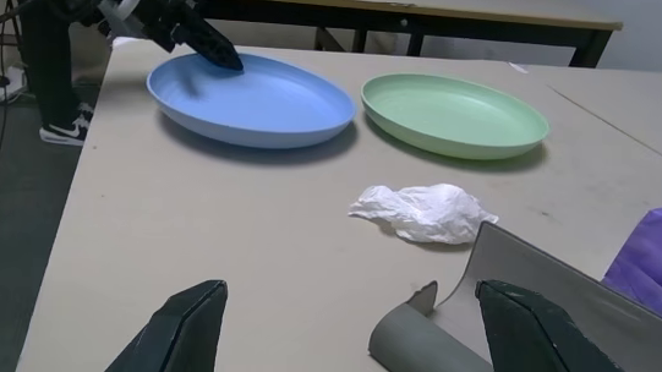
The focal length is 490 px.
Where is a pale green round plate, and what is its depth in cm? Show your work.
Location: (450, 116)
Edge pixels: (363, 99), (545, 136)
Apparent size = √((545 - 363)² + (136 - 99)²) = 186 px
Real size ≈ 18.4 cm
Distance = focal length · real size / apparent size = 490 · 18.4 / 186 = 48.5 cm
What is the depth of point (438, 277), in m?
0.30
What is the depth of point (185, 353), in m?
0.10
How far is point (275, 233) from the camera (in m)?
0.32
